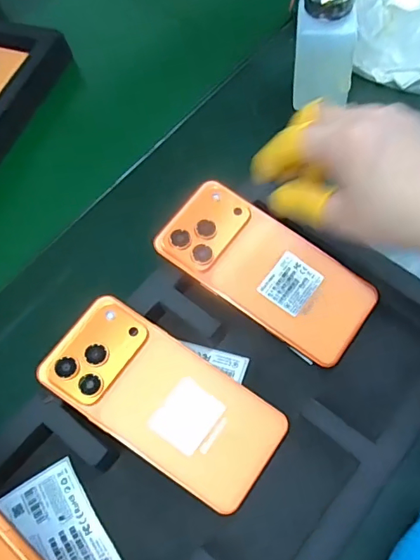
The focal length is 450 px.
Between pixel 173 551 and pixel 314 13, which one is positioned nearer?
pixel 173 551

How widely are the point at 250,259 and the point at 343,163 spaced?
12.9 cm

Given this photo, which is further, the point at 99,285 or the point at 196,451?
the point at 99,285

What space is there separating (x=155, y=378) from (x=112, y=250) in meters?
0.15

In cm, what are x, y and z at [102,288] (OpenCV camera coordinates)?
(-9.2, 1.0, 41.0)

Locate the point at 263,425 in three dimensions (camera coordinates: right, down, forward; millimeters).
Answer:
(37, 100, 299)

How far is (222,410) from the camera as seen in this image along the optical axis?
0.994 ft

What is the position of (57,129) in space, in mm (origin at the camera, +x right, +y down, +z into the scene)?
(-170, -167, 558)

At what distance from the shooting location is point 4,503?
0.31m

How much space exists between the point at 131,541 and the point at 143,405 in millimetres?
89

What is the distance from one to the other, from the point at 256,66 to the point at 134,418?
0.36 m

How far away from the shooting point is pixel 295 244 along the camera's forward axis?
13.82 inches

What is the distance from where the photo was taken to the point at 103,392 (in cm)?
31.1

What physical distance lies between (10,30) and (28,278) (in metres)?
0.30

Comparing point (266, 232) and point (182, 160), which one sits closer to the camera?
point (266, 232)

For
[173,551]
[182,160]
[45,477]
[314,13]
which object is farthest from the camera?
[182,160]

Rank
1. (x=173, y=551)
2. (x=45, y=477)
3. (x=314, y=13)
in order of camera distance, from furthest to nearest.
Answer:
(x=314, y=13), (x=45, y=477), (x=173, y=551)

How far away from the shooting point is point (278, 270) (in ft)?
1.13

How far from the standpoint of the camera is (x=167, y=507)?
295 millimetres

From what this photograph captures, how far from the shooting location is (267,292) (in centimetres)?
33.7

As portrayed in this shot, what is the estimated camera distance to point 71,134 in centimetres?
57.4

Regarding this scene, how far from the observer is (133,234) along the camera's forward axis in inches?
16.90

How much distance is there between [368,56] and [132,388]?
0.40 meters
